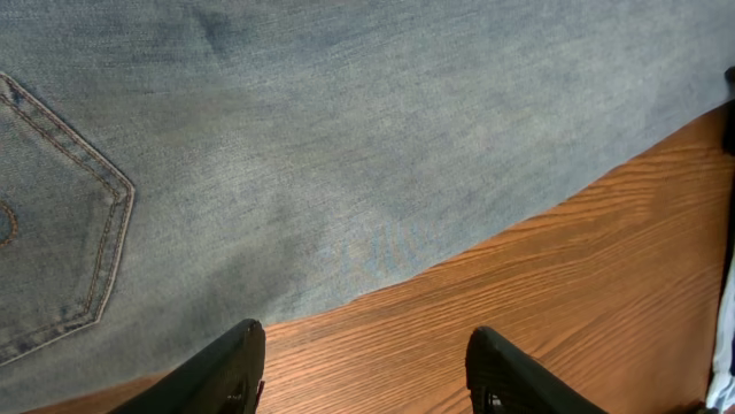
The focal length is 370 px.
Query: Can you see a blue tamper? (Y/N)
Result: N
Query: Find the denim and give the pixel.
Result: (346,138)
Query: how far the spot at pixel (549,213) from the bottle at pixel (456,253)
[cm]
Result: bottle not visible
